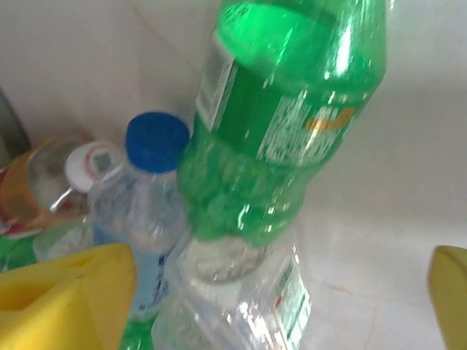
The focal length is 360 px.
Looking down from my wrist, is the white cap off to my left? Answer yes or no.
Yes.

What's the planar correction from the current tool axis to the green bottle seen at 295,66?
Right 0.3 cm, up 4.3 cm.

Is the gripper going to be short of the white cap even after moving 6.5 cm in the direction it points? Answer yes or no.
Yes.

